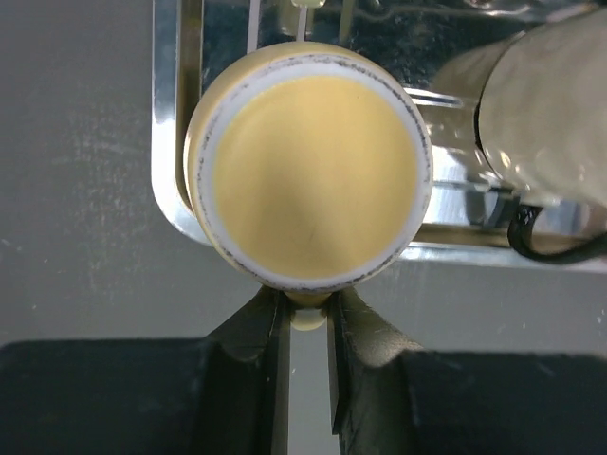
Euclidean distance point 332,309 to point 475,440 (metres) ... 0.074
point 332,309 depth (from camera) (metres) ... 0.102
point 389,241 depth estimate (metres) ... 0.090
